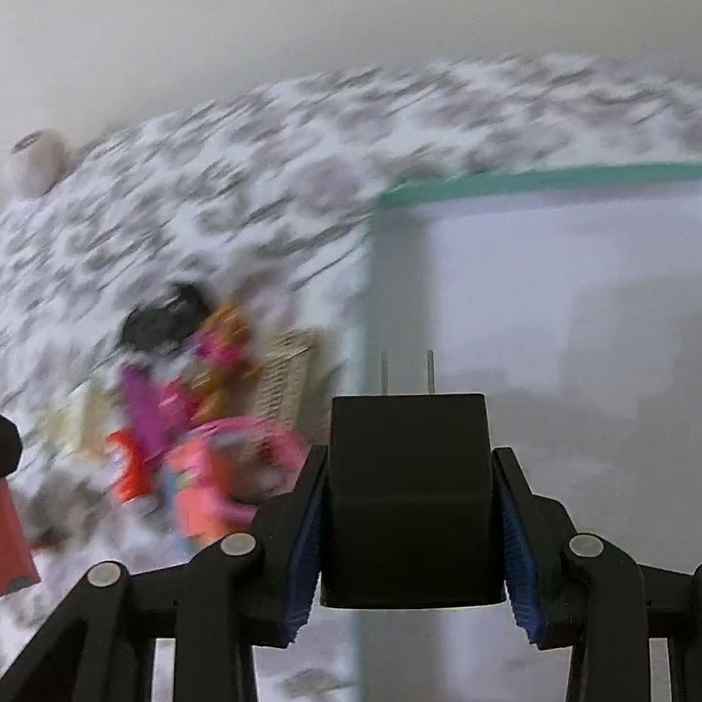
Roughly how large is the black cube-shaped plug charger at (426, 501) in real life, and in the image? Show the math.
True span ≈ 3.3 cm
Edges: (325, 503), (496, 500)
Span in pixels = sqrt((496 - 325)^2 + (503 - 500)^2) = 171 px
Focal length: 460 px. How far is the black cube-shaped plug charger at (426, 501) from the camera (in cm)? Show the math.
Distance = focal length * true span / span in pixels = 460 * 3.3 / 171 = 8.9 cm
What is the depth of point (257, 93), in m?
0.464
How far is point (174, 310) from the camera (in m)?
0.276
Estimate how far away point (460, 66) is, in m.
0.403
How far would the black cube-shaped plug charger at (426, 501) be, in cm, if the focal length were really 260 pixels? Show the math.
Distance = focal length * true span / span in pixels = 260 * 3.3 / 171 = 5.0 cm
